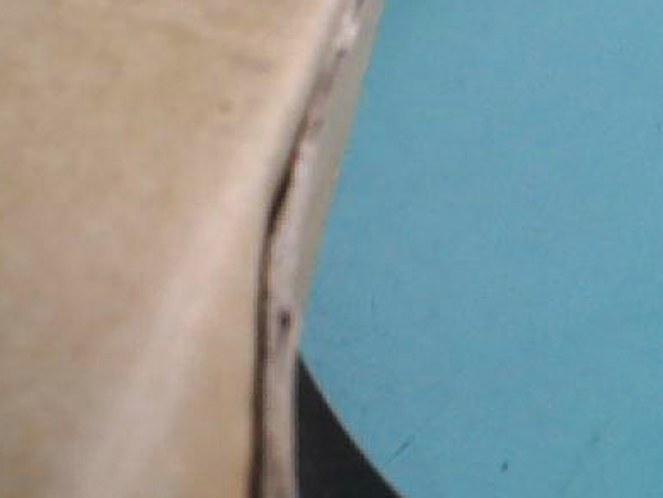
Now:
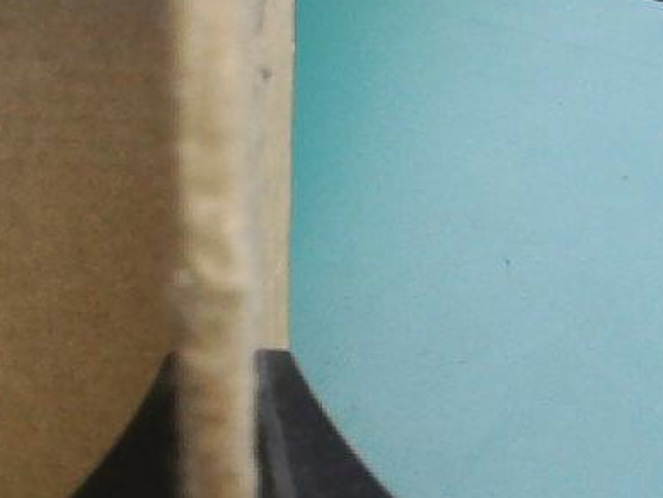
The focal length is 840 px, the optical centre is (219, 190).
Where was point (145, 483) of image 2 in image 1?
on the gripper
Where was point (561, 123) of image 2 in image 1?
out of view
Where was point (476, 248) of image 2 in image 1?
[626, 83]
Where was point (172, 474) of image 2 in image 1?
on the gripper
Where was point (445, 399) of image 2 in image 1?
[547, 253]
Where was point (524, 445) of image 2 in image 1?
[631, 332]
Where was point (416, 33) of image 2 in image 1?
out of view
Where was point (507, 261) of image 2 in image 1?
[660, 110]
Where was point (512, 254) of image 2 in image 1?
out of view
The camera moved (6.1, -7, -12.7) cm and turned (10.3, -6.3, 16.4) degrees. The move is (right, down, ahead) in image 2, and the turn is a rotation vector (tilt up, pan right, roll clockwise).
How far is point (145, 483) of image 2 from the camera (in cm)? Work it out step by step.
Match in image 1: it moves with the camera, so can't triangulate
Depth ≈ 8.3 cm
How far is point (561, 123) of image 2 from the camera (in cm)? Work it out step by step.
Match in image 1: out of view, so can't triangulate
Depth ≈ 52.4 cm
